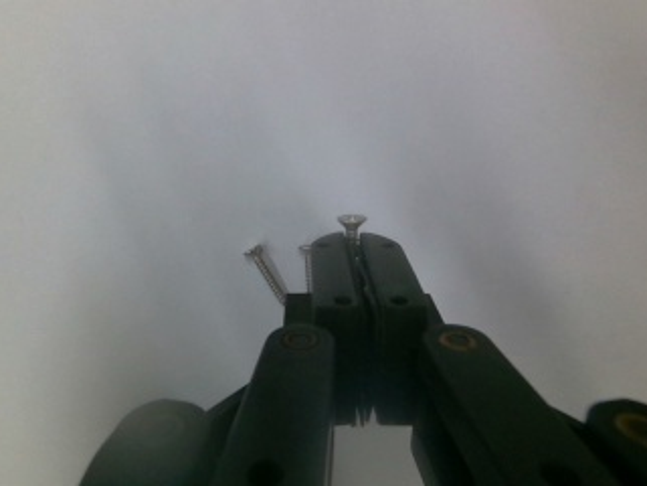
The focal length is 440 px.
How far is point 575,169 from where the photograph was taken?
143 millimetres

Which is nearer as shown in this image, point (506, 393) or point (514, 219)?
point (506, 393)

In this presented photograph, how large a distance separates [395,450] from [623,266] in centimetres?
9.6

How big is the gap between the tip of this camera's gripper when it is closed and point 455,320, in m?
0.055

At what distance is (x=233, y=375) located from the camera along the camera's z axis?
154 mm

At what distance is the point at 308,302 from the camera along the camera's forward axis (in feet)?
0.287

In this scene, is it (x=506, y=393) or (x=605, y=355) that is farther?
(x=605, y=355)

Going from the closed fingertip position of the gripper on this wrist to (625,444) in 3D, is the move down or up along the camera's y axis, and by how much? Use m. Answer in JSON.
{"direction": "down", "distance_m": 0.017}

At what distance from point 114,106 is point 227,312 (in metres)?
0.085

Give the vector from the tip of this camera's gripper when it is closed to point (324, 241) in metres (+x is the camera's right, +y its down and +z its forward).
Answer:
(-0.006, -0.007, 0.002)

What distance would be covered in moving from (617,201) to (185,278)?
0.146 m

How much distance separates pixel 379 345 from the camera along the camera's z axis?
0.078m

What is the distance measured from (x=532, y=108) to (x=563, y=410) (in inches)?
3.90

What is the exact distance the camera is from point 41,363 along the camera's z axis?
160 millimetres

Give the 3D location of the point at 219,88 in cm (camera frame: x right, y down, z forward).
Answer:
(-3.6, -5.4, 15.2)

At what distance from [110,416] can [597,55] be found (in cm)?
20.8

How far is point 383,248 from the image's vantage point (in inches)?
3.96

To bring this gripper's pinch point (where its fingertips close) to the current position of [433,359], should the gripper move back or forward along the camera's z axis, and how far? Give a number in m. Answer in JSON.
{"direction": "back", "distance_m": 0.046}

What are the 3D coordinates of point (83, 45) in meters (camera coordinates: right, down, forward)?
(-0.087, -0.072, 0.156)

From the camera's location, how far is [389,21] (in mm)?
147

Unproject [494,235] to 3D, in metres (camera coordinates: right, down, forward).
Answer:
(0.056, -0.002, 0.146)

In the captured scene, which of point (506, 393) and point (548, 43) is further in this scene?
point (548, 43)

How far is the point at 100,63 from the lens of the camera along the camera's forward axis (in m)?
0.156

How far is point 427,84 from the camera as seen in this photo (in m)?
0.147
